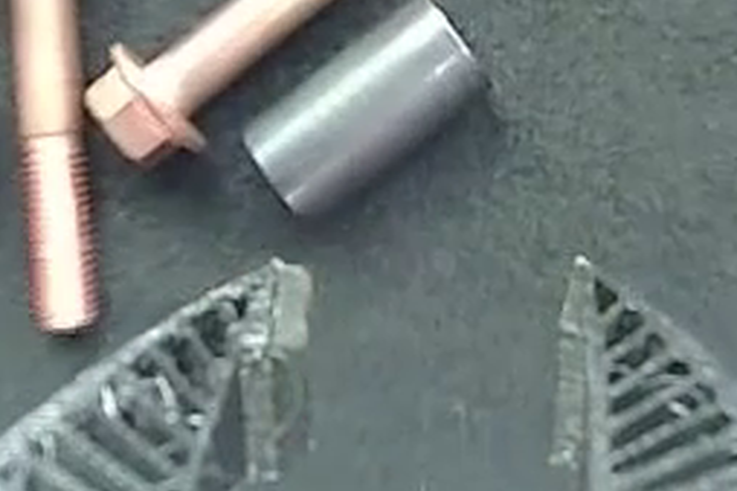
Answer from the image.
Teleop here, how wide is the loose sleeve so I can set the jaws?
1.8 cm.
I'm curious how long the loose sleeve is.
3.6 cm.
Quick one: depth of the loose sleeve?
19.6 cm.
